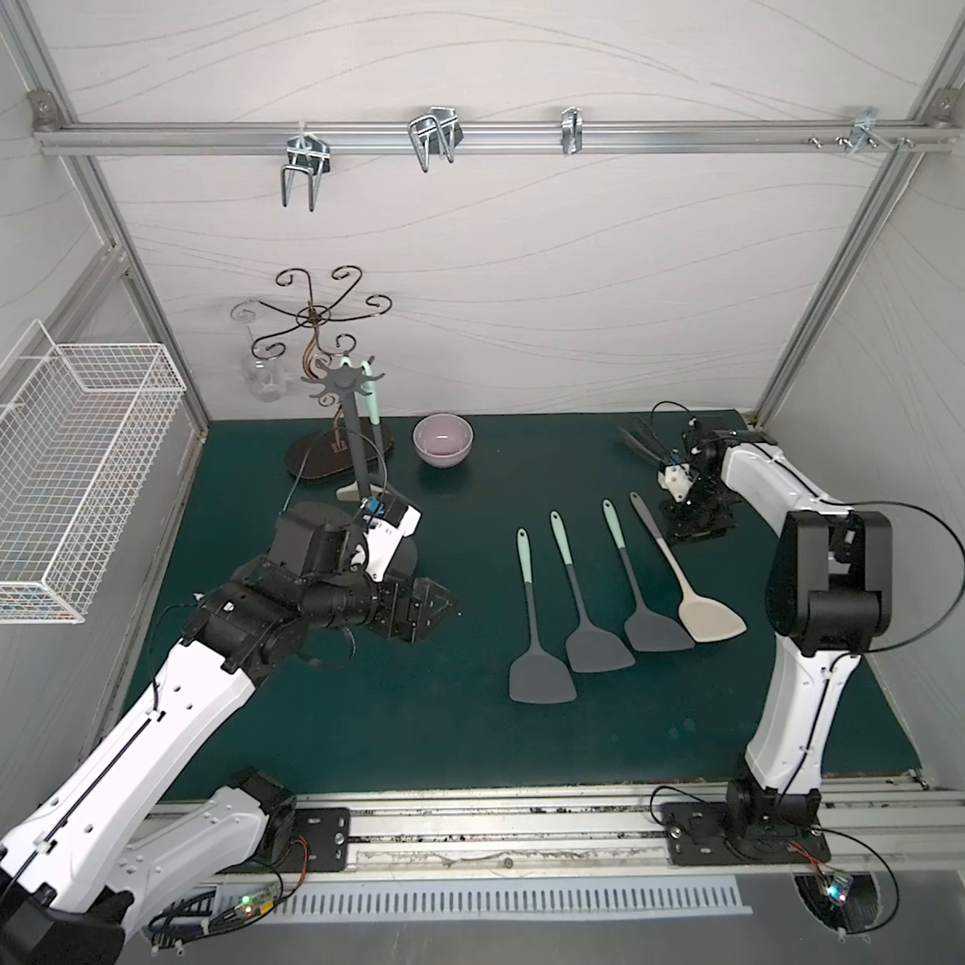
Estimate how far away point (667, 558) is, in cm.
101.9
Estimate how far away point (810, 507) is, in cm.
59.9
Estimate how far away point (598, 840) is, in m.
0.763
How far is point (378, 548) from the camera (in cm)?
63.6
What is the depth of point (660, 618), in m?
0.958
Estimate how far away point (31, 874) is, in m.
0.382
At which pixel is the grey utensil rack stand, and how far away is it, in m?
(349, 383), 0.719 m
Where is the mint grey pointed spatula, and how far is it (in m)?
(368, 388), 0.757 m
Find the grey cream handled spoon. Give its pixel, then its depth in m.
(692, 609), 0.957 m
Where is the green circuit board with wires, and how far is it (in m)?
(171, 929), 0.681 m
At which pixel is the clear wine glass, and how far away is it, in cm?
(263, 373), 101.3 cm
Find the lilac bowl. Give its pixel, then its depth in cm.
(441, 439), 114.9 cm
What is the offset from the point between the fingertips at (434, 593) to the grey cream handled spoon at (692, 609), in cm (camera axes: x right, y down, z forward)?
40.8, 7.6, 24.6
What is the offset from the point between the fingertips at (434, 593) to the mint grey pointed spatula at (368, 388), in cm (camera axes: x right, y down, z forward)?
-8.7, -25.5, 4.6
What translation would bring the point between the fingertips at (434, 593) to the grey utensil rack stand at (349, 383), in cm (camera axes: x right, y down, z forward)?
-10.4, -25.6, 0.8
